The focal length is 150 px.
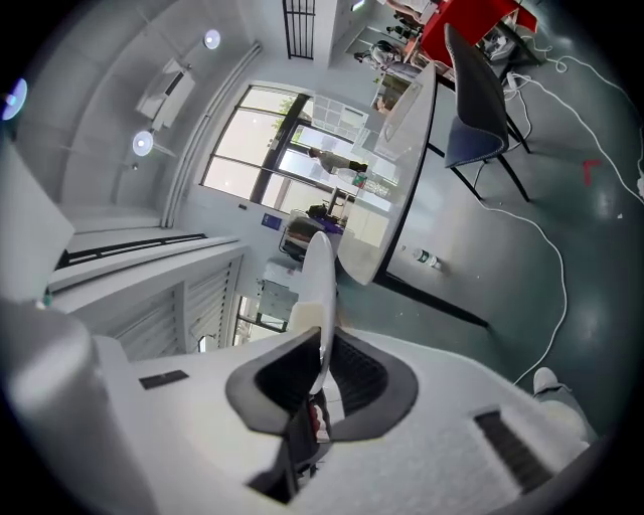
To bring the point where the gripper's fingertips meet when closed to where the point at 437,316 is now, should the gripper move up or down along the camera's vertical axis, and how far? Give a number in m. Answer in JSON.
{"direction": "down", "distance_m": 0.344}

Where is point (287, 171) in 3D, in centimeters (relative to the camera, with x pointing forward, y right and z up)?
(353.6, -94.1, 208.9)

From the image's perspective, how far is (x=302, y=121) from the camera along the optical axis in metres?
3.228

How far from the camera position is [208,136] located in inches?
111.14

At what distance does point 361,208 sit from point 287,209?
322.4 cm

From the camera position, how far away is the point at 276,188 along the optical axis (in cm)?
359.4

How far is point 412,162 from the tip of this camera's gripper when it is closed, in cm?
51.8

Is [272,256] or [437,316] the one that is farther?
[272,256]

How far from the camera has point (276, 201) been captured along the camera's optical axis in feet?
11.948

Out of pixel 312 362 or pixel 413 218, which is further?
pixel 413 218

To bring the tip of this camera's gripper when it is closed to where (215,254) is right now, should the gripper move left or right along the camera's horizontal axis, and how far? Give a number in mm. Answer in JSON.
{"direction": "left", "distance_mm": 1854}

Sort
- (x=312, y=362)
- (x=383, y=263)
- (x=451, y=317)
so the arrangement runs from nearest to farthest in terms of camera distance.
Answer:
(x=312, y=362) < (x=383, y=263) < (x=451, y=317)

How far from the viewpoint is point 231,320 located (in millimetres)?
3811

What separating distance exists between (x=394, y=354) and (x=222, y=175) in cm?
476.6

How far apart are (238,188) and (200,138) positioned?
1.763 meters

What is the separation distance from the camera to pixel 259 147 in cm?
331.4

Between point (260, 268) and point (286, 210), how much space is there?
1579 millimetres

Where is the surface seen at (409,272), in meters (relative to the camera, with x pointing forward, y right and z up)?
(1.220, 0.737, -0.161)

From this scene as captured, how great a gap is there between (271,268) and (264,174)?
2.358 m

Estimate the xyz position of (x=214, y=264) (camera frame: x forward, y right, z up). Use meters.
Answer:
(2.338, -1.927, -0.185)

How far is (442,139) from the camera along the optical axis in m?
1.116

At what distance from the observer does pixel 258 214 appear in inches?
135.03

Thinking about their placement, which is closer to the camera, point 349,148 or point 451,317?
point 451,317

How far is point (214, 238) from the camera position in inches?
108.25

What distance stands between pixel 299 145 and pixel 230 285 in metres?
4.033

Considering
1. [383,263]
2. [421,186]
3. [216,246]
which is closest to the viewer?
[383,263]

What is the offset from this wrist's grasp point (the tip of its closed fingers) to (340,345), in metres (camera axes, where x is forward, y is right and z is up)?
(-0.020, 0.017, -0.005)
